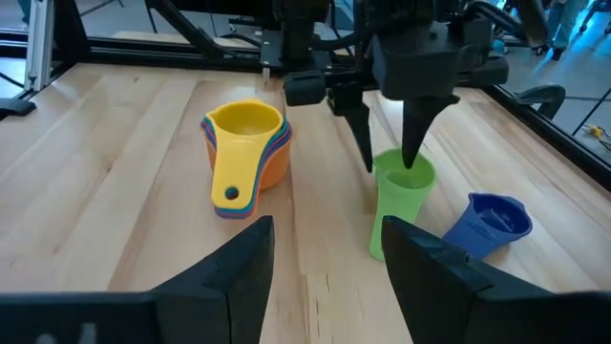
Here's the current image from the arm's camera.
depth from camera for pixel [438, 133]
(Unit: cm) 44.7cm
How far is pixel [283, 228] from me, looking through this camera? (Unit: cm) 27.9cm
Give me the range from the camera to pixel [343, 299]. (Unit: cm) 23.2cm
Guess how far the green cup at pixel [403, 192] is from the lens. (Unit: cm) 28.4cm
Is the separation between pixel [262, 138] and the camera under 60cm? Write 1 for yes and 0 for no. 1
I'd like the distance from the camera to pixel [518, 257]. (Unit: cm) 28.2cm
